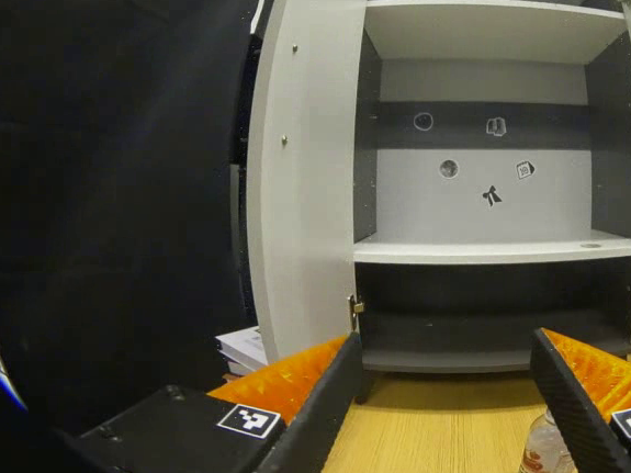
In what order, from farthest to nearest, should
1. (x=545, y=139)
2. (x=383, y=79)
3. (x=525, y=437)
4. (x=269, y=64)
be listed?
(x=383, y=79) > (x=545, y=139) > (x=525, y=437) > (x=269, y=64)

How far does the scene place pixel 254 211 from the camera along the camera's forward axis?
26.2 centimetres

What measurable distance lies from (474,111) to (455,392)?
0.654m

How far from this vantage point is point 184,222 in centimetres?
99.1

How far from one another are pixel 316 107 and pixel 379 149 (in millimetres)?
404

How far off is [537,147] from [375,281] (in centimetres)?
48.1

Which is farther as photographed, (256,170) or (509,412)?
(509,412)

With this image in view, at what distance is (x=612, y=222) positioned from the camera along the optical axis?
1.545 ft

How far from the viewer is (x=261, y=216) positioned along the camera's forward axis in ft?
0.856

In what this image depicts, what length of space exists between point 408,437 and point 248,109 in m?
1.150

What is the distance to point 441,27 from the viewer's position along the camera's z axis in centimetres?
48.7

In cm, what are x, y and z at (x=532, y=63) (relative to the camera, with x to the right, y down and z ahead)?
(44.2, -42.3, 55.4)

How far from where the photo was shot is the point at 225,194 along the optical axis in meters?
1.115

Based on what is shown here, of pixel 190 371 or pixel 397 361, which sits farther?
pixel 190 371

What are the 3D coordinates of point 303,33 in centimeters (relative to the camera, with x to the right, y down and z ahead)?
(-2.7, -20.8, 27.9)

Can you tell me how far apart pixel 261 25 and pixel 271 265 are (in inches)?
52.12

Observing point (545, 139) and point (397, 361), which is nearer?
point (397, 361)

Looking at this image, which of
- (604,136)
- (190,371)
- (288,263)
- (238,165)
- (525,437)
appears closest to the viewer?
(288,263)

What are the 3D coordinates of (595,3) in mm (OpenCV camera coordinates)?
(495, -511, 364)

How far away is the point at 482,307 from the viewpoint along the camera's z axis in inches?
27.55

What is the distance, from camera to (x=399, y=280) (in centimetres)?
75.2

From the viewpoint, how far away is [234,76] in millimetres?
1104

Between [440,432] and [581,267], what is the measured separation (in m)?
0.501
